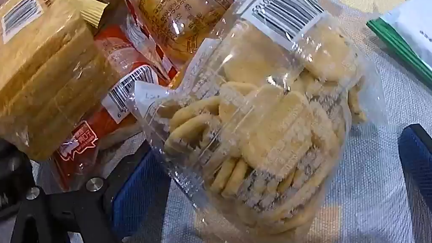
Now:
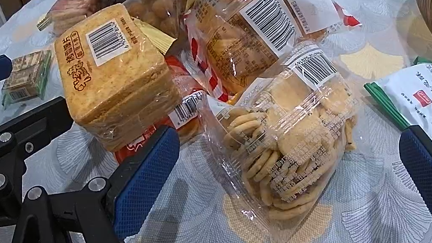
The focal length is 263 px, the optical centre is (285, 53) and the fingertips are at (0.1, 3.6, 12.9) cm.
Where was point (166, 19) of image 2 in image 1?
out of view
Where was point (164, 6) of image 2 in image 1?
out of view
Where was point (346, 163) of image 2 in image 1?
[355, 142]
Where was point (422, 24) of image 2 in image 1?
out of view
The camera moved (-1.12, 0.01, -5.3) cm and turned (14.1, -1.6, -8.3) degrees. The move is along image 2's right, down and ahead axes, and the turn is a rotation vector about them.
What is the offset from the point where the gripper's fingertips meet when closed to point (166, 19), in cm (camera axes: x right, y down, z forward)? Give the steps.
In image 1: out of view, so can't triangulate
Estimated depth ≈ 17.1 cm
Right of the camera ≈ -8.4 cm
Down from the camera ≈ -2.4 cm
Offset = (right, down, depth) - fingertips = (-8.4, -2.4, 17.1) - (0.1, 3.6, 12.9) = (-8.5, -6.0, 4.2) cm
Between the fingers? no
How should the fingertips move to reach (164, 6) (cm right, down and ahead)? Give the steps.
In image 1: out of view, so can't triangulate
Estimated depth ≈ 17.0 cm
Right of the camera ≈ -8.6 cm
Down from the camera ≈ -3.3 cm
Offset = (right, down, depth) - fingertips = (-8.6, -3.3, 17.0) - (0.1, 3.6, 12.9) = (-8.7, -6.9, 4.1) cm
Between the fingers? no
